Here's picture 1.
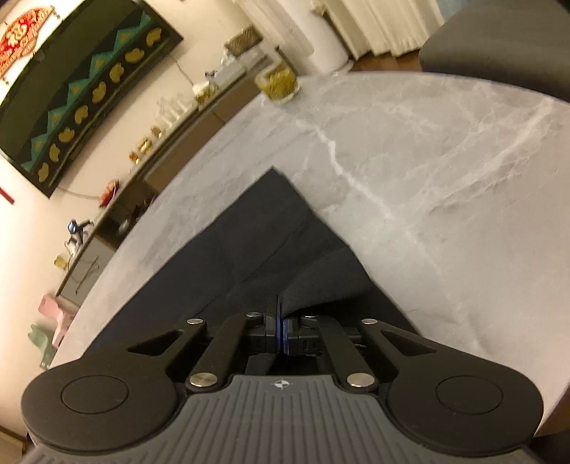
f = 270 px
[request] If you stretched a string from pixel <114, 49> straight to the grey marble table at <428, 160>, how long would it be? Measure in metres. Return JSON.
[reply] {"estimate_m": 1.99}
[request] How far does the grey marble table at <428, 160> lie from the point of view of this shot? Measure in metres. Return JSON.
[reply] {"estimate_m": 0.19}
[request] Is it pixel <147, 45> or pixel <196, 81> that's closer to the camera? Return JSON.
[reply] {"estimate": "pixel <147, 45>"}
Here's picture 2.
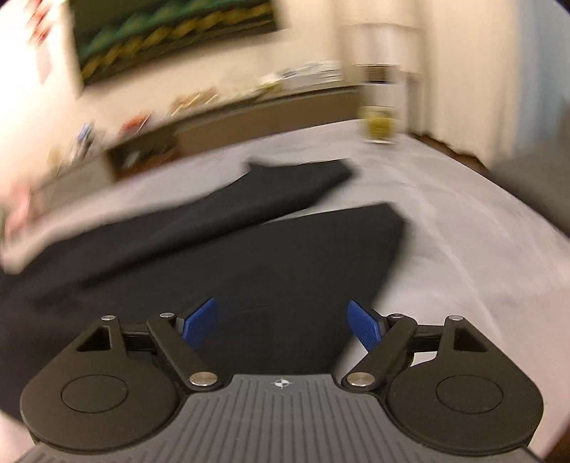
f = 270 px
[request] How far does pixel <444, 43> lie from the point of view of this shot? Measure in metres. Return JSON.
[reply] {"estimate_m": 1.13}
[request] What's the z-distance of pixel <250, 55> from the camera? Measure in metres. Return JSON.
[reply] {"estimate_m": 1.55}
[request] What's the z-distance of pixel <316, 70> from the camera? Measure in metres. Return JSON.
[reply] {"estimate_m": 1.64}
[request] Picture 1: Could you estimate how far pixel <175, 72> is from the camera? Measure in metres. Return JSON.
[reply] {"estimate_m": 1.54}
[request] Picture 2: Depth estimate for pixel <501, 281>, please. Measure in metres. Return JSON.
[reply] {"estimate_m": 0.18}
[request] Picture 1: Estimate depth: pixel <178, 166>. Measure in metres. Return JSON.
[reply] {"estimate_m": 1.53}
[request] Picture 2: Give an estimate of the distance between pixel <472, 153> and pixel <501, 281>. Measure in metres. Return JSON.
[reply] {"estimate_m": 1.71}
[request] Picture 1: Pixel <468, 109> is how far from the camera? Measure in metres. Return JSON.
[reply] {"estimate_m": 0.19}
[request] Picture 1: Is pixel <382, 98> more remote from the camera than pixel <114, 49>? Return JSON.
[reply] {"estimate": false}
